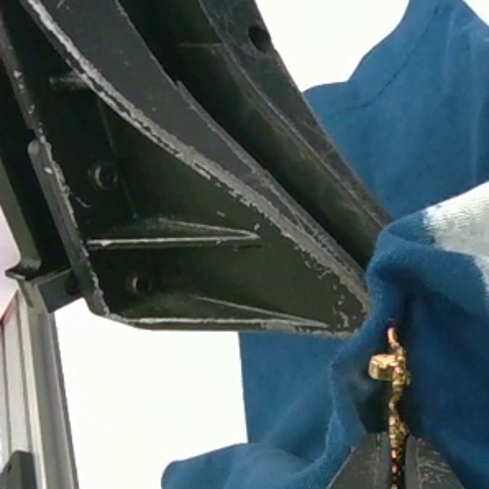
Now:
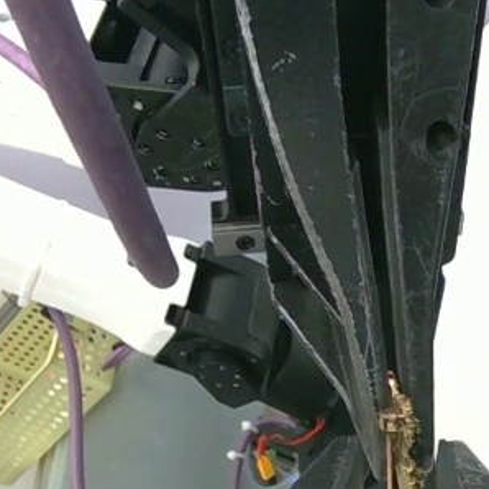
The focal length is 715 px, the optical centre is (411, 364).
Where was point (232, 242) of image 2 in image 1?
moved
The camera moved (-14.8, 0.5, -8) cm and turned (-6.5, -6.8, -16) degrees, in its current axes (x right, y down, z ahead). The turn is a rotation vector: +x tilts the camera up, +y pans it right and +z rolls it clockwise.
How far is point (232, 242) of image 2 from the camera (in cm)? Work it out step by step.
Same point in image 1: it moved, so can't triangulate
Estimated depth ≈ 21.7 cm
